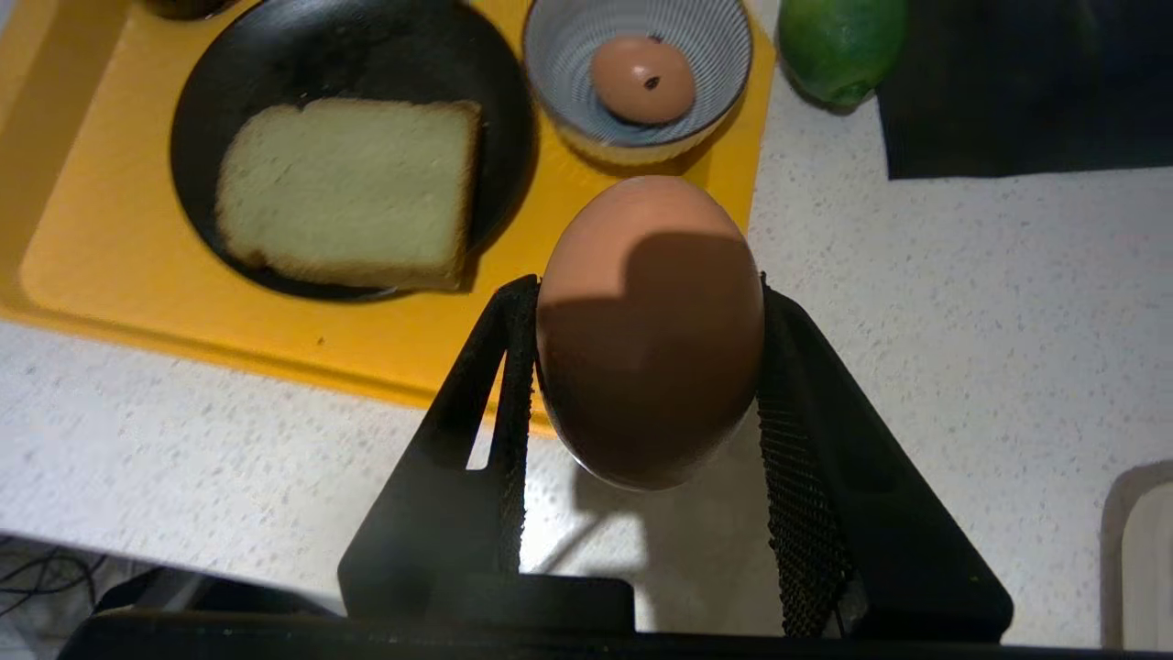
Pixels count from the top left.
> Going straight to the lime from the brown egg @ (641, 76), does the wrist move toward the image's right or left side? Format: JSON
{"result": "right"}
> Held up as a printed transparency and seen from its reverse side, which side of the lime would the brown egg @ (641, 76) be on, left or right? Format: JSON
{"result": "right"}
